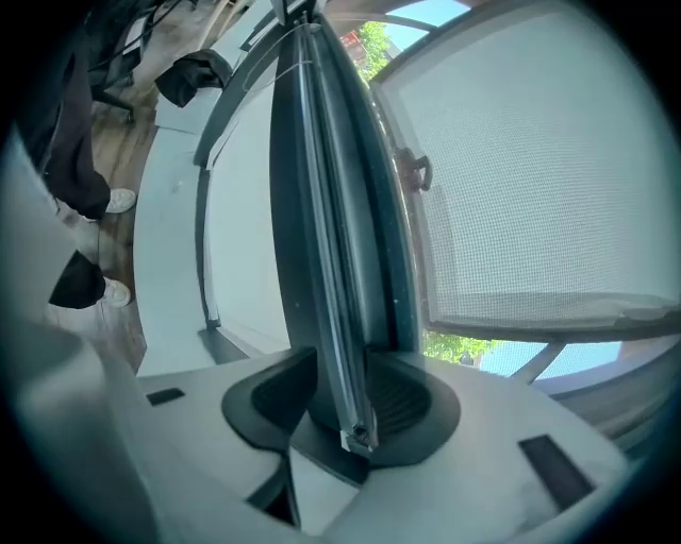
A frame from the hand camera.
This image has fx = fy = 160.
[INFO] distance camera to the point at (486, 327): 254 mm.
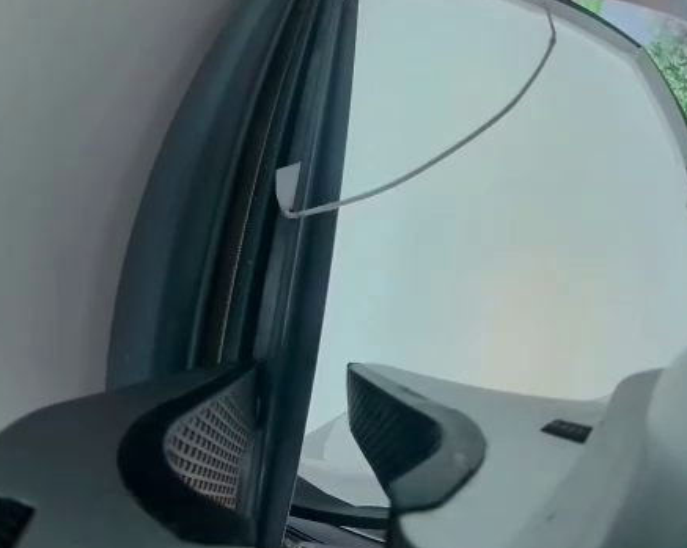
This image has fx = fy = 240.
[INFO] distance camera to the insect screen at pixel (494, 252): 217 mm.
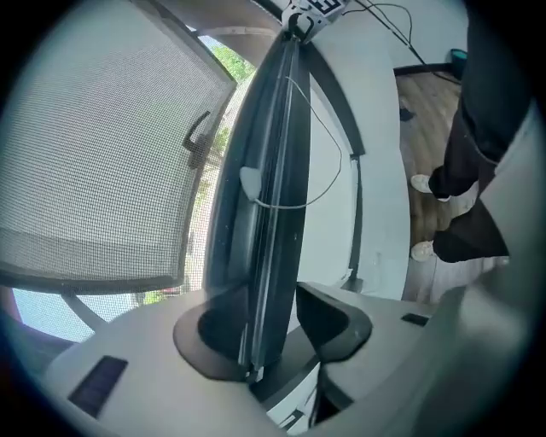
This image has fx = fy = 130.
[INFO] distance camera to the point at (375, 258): 651 mm.
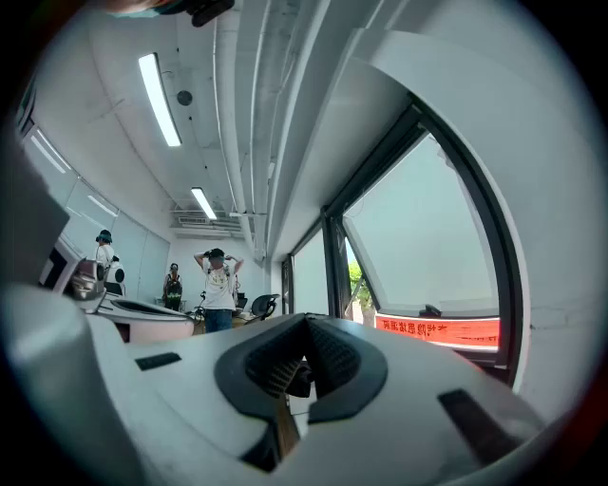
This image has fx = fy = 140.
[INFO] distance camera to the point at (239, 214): 1579 mm.
